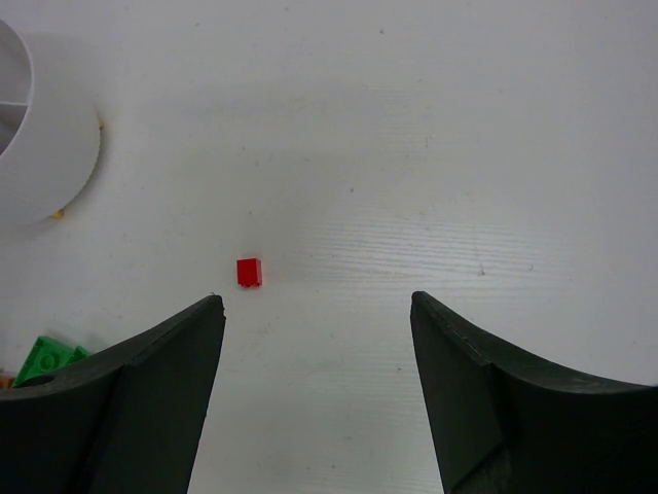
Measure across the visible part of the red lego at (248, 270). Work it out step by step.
Physical size ≈ 2.1 cm
Edges: (248, 259), (250, 286)
Size in the image = sqrt((250 - 248)^2 + (286 - 259)^2) = 27 px
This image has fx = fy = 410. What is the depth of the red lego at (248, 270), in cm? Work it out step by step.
Distance from the camera = focal length * physical size / size in the image = 410 * 2.1 / 27 = 31.9 cm
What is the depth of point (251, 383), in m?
0.314
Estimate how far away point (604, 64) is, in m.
0.347
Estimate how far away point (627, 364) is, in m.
0.299
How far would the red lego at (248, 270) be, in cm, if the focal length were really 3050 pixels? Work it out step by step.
Distance from the camera = focal length * physical size / size in the image = 3050 * 2.1 / 27 = 237.2 cm
